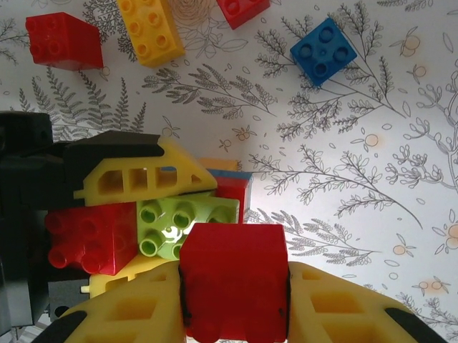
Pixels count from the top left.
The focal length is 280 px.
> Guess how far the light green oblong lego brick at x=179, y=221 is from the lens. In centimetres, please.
12.9
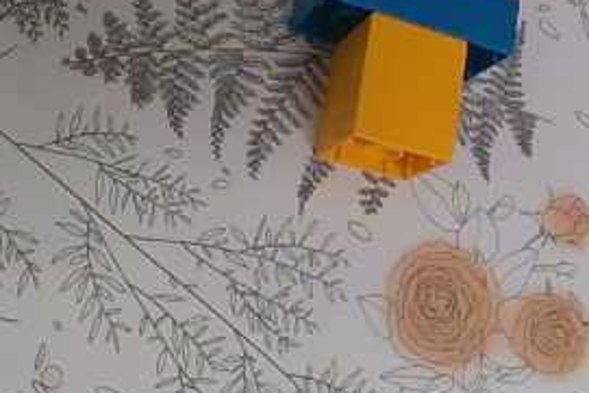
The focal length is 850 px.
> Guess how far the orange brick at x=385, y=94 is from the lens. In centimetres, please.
24.3
